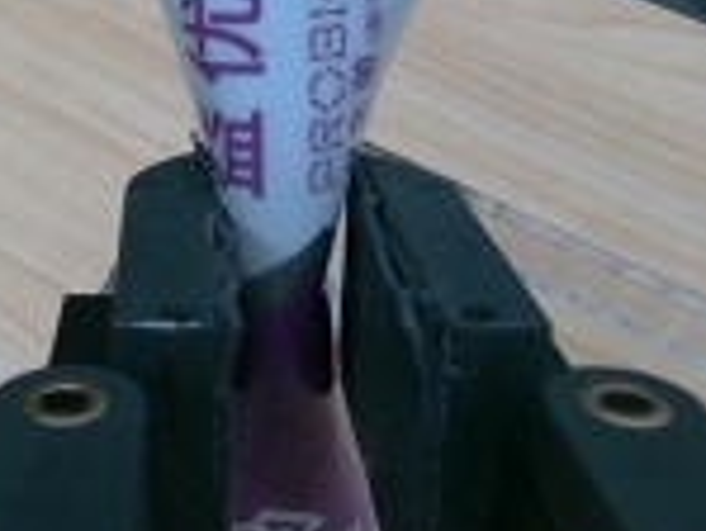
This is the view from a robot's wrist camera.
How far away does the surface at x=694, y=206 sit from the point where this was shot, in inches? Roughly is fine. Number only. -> 11
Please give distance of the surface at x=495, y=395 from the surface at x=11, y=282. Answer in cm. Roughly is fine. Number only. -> 19
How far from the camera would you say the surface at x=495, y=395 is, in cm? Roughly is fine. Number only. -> 8
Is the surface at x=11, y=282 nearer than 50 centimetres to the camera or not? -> Yes.
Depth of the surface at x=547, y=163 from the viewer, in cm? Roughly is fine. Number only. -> 28
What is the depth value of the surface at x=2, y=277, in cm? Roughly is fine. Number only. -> 24
